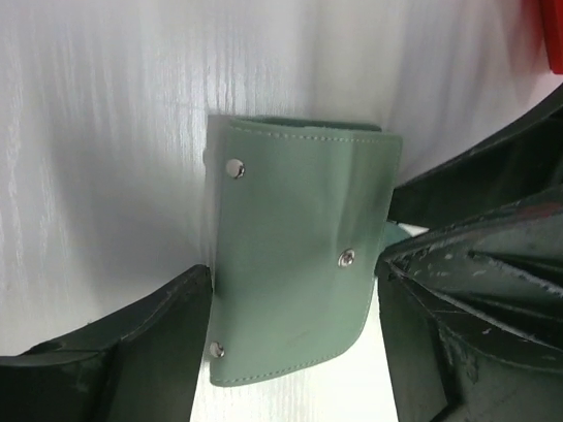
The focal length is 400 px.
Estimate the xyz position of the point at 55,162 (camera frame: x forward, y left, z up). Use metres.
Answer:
(0.116, 0.065, 0.014)

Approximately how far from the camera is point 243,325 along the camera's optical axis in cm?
15.2

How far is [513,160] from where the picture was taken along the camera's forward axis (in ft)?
0.53

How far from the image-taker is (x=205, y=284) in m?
0.14

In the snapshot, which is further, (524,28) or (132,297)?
(524,28)

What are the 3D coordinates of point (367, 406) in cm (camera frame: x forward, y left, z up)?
(23.5, -5.1, -11.7)

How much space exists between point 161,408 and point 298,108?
0.11 meters

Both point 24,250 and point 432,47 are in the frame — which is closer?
point 24,250

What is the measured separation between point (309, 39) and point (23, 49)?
0.293 ft

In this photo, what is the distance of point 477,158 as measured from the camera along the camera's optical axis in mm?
166

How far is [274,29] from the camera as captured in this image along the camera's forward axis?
13.9 centimetres

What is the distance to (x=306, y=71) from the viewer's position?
0.492 feet

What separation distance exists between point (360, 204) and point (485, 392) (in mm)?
107

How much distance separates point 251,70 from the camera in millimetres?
139

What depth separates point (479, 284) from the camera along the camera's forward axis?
0.14 m

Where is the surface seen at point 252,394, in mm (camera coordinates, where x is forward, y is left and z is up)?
(183, 13, -85)

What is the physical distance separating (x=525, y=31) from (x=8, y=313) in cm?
26.1

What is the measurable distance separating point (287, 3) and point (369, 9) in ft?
0.12

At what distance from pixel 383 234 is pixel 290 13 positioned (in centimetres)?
9.9

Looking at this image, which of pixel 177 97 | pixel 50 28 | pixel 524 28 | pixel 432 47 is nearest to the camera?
pixel 50 28

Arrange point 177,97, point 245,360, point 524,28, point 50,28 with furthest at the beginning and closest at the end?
point 524,28 > point 245,360 > point 177,97 > point 50,28

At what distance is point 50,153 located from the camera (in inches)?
4.52
